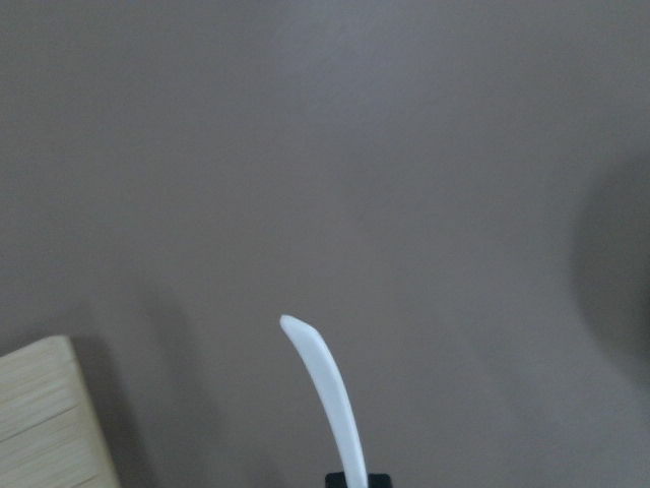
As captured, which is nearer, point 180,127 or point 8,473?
point 8,473

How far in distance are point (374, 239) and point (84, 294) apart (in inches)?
5.47

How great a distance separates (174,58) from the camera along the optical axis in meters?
0.241

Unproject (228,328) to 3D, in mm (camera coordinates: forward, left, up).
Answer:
(222, 46, -38)

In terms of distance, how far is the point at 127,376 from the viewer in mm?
213

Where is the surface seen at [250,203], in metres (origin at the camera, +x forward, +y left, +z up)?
(0.232, 0.037, 0.021)

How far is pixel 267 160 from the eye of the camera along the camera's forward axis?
0.236 meters

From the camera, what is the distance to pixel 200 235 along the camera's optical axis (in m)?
0.228

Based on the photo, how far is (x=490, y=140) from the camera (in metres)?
0.247

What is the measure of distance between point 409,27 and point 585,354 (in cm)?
19.1

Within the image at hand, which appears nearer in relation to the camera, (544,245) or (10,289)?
(10,289)

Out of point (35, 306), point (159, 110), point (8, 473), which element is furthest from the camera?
point (159, 110)

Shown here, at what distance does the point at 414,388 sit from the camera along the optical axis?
0.224 metres

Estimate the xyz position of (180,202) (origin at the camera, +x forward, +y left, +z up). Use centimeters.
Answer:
(23.0, 7.1, 2.1)

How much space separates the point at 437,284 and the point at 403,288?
1.7 cm

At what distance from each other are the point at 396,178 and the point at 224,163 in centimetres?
8.6

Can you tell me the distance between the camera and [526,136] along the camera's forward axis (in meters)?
0.249

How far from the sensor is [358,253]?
233mm

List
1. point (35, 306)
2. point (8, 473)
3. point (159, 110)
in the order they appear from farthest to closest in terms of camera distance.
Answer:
point (159, 110), point (35, 306), point (8, 473)

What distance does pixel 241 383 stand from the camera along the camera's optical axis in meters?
0.218

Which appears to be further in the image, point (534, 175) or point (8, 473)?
point (534, 175)

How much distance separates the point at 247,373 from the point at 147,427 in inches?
1.91
